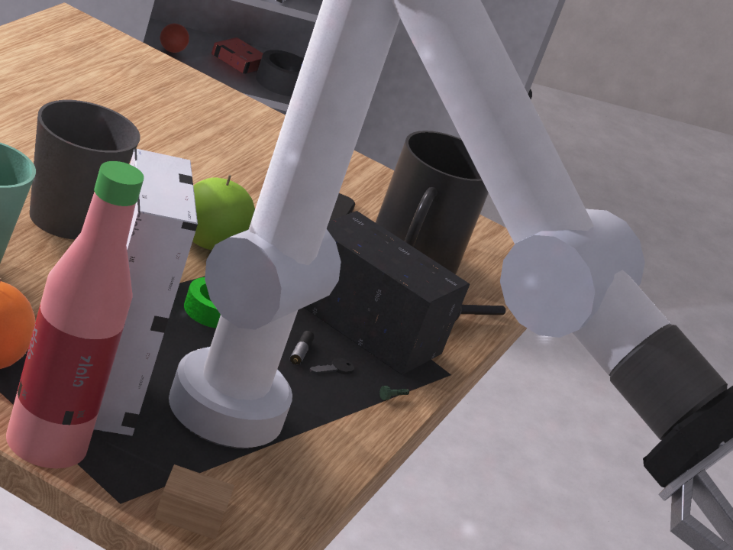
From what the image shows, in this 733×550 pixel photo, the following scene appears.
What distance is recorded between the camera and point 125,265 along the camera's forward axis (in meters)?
1.194

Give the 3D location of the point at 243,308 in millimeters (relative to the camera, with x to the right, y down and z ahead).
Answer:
(-91, 25, 1285)

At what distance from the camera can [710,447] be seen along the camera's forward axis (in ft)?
3.645

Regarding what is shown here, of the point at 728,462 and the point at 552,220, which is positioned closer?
the point at 552,220

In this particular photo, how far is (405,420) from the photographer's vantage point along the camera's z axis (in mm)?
1449

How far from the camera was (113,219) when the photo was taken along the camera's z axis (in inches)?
45.91

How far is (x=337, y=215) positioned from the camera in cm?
170.2

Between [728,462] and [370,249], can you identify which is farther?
[728,462]

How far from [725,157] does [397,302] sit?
122.40 inches

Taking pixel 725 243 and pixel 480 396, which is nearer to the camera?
pixel 480 396

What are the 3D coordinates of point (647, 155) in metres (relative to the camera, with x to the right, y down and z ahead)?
(0.692, -0.295, 4.297)

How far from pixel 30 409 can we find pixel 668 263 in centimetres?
273.3

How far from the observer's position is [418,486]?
280.2cm

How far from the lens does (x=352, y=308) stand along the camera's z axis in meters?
1.519

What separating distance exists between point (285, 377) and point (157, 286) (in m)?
0.231

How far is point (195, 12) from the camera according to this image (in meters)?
3.527

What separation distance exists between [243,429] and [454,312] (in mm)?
276
